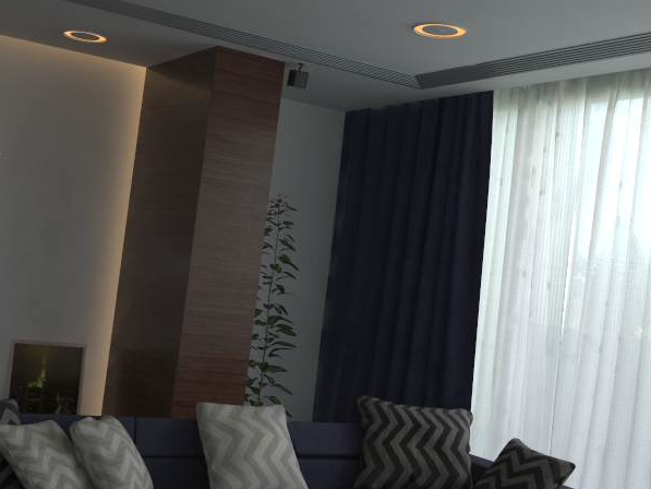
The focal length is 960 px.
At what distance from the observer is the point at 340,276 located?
6.97 meters

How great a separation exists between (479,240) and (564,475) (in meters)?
1.82

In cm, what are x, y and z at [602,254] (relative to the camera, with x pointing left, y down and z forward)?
(-144, 5, 516)

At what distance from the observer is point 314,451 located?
15.4 ft

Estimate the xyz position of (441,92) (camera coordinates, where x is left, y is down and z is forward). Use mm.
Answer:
(-722, -955, 6067)

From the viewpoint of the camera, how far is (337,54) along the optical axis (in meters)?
5.33

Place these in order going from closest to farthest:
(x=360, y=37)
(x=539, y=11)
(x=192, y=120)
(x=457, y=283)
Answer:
(x=539, y=11) → (x=360, y=37) → (x=192, y=120) → (x=457, y=283)

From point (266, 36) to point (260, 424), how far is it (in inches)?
80.7

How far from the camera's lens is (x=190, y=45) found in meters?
5.49

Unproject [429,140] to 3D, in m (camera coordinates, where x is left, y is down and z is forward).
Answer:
(-0.67, -0.68, 6.31)

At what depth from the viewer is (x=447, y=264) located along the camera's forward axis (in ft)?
19.9

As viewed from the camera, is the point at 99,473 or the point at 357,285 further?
the point at 357,285

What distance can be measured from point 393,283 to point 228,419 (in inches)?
93.7

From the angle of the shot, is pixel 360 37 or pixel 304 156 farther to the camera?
pixel 304 156

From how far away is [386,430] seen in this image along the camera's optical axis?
4801mm

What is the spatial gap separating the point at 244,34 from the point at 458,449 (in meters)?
2.39

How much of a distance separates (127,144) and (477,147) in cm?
229

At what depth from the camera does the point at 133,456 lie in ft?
12.8

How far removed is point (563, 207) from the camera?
5.45m

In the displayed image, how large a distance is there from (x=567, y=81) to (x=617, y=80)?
357mm

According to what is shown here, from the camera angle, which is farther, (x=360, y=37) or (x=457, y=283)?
(x=457, y=283)

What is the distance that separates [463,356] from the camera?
5870 millimetres

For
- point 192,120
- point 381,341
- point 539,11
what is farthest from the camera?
point 381,341
